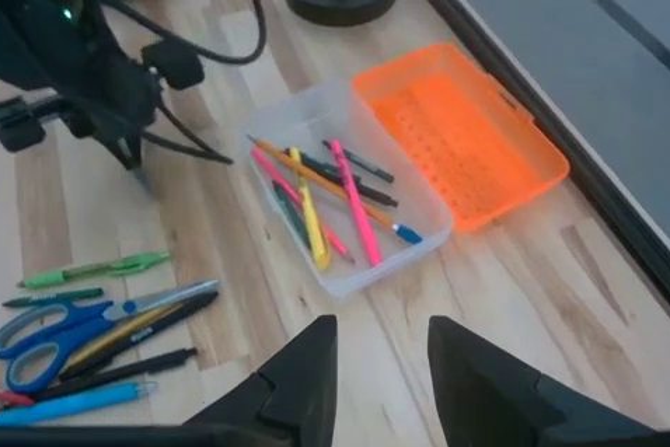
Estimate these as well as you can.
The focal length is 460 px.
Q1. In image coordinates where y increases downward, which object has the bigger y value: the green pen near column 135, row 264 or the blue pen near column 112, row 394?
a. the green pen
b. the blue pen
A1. b

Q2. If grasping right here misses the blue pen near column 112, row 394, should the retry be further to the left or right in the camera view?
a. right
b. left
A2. b

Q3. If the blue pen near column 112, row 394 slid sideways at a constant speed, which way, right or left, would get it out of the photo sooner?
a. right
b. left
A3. b

